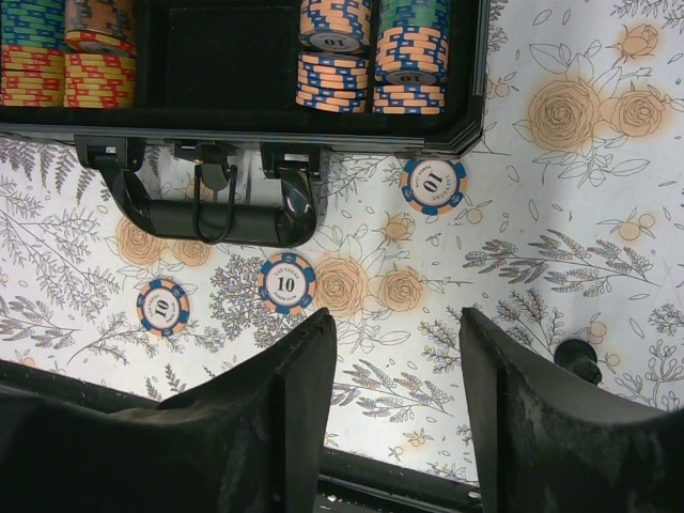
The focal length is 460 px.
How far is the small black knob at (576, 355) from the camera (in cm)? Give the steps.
Actual size ≈ 2.5 cm
Opposite edges: (558, 346), (599, 368)
Apparent size = sqrt((599 - 558)^2 + (368 - 346)^2) = 47 px
Distance from the camera = focal length * actual size / apparent size = 460 * 2.5 / 47 = 24.5 cm
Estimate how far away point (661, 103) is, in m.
0.26
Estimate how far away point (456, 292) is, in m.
0.28
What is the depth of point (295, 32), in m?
0.27
